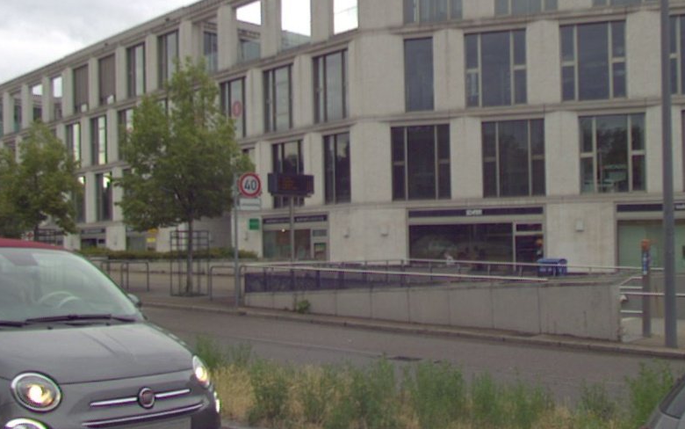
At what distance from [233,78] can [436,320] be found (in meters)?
34.0

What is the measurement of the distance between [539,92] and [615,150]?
19.8 ft

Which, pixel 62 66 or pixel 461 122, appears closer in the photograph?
pixel 461 122

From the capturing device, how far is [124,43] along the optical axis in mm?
58548

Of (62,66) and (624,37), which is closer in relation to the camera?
(624,37)

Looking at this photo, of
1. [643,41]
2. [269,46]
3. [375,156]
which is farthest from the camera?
[269,46]

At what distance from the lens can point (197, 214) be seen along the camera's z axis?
2538cm

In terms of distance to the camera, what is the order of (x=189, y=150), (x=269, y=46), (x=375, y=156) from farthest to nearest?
(x=269, y=46), (x=375, y=156), (x=189, y=150)

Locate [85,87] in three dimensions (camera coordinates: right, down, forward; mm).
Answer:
(-18698, -8999, 63705)

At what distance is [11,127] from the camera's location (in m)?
74.8

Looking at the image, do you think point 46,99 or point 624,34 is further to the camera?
point 46,99

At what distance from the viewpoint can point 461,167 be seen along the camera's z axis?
39419mm

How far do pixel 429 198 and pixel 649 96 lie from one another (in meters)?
10.4

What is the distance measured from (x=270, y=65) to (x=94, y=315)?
4181 centimetres

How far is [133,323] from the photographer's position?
17.8 feet

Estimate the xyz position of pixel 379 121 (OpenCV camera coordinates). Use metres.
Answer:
(1.75, -4.16, 40.55)

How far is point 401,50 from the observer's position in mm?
40530

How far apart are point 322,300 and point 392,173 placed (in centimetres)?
2162

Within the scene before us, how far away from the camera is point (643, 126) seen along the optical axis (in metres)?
37.5

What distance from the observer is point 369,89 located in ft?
134

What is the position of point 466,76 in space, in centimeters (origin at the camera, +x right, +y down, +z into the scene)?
(562, -609, 3981)

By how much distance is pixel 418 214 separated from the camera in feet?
131

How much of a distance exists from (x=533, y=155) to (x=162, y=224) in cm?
2018
